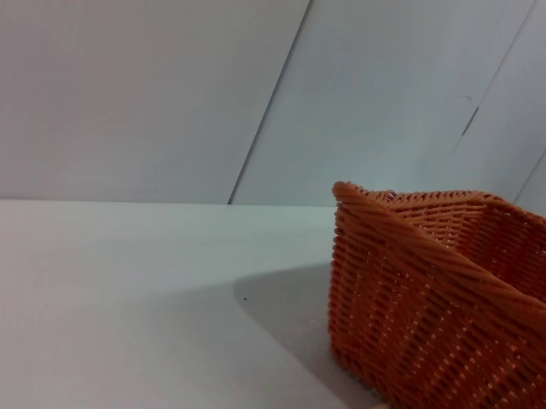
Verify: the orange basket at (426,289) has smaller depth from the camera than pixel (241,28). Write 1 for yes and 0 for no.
1
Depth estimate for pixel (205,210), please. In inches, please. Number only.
17.0
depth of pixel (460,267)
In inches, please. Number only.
8.8
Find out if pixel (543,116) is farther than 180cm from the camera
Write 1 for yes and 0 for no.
0
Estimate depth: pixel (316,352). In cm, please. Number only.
30.5
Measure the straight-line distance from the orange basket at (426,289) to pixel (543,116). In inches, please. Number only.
27.6
